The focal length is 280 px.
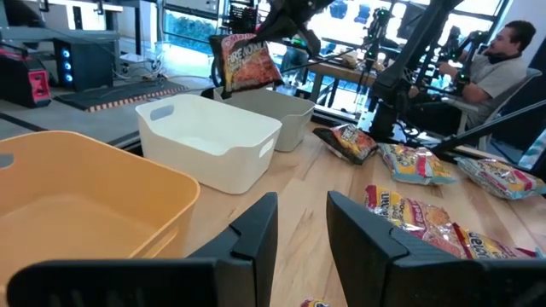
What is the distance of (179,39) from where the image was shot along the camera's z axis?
4.021 metres

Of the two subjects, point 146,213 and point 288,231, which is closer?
point 146,213

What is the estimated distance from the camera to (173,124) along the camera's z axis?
49.8 cm

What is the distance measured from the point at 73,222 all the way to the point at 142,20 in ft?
14.321

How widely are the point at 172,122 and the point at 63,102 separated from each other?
2.770 metres

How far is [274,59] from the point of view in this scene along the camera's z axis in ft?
1.888

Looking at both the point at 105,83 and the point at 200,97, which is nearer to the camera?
the point at 200,97

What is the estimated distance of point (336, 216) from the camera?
9.1 cm

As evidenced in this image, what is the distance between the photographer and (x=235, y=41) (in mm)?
534

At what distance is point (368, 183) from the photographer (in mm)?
506

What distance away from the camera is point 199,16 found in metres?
3.808

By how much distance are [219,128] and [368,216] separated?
0.458m

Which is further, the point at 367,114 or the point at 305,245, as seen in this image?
the point at 367,114

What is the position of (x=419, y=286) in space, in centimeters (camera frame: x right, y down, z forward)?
(2.5, 2.3, 4.8)

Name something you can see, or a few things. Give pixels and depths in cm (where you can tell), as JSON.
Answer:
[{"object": "person", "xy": [503, 52]}, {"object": "packet", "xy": [247, 59], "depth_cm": 54.8}, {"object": "grey bin", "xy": [275, 114]}]

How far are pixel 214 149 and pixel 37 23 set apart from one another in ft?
11.145

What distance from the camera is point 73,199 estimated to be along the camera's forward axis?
32.3cm

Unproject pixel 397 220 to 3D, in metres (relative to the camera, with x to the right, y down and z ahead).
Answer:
(0.157, 0.082, 0.352)
